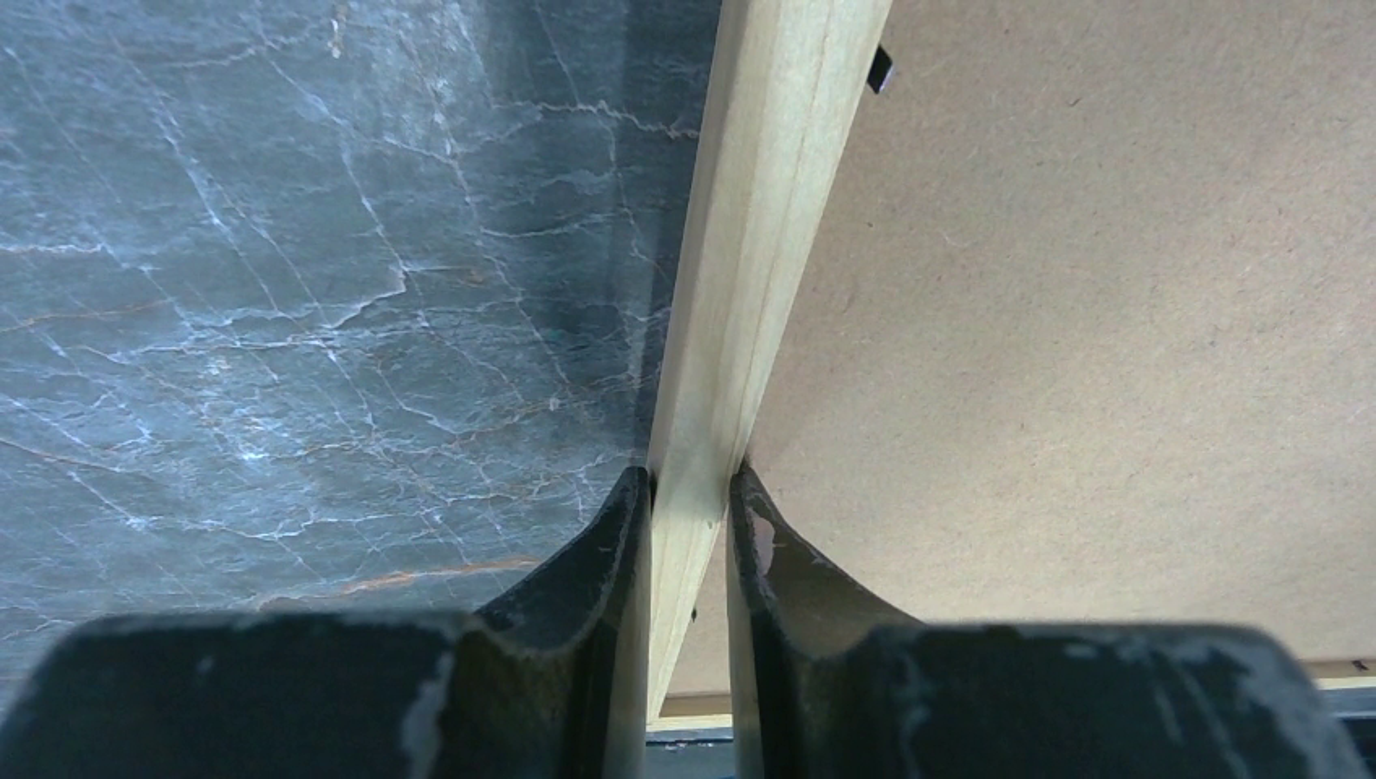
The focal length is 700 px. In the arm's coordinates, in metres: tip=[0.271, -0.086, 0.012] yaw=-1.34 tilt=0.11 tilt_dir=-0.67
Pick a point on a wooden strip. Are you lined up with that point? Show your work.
Wooden strip: pixel (795, 47)
Going straight down, the gripper lands at: (690, 479)
Error right in the image ≈ 0.014 m
Error up in the image ≈ 0.088 m
Image right, in the arm's axes = (cos(yaw), sin(yaw)) = (cos(-1.34), sin(-1.34)) = (0.229, -0.973)
Image up, in the arm's axes = (-sin(yaw), cos(yaw)) = (0.973, 0.229)
Move = error right × image right + error up × image up = 0.014 × (0.229, -0.973) + 0.088 × (0.973, 0.229) = (0.089, 0.007) m
New position = tip + move = (0.271, -0.086) + (0.089, 0.007) = (0.360, -0.079) m
Distance to move = √(0.089² + 0.007²) = 0.089 m
Lined up (within 0.02 m)? 0.089 ≥ 0.02, so no
